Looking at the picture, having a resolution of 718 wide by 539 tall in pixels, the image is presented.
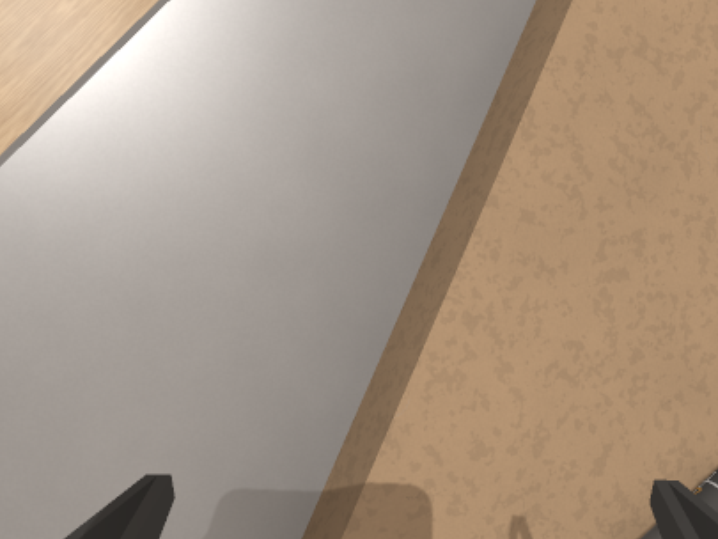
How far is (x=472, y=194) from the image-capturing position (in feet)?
0.554

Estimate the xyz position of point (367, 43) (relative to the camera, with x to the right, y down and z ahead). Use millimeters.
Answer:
(3, -57, 174)

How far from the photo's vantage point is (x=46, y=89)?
0.718m

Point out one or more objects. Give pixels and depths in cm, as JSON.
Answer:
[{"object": "box", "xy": [603, 359], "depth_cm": 17.0}]

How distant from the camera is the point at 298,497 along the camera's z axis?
0.576 ft

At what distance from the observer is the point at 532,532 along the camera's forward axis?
167 millimetres

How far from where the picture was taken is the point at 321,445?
6.95 inches

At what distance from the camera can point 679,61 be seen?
0.172m

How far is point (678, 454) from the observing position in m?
0.179

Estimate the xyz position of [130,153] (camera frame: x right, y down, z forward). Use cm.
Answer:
(-5.1, -2.6, 16.0)

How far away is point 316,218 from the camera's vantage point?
6.80 inches
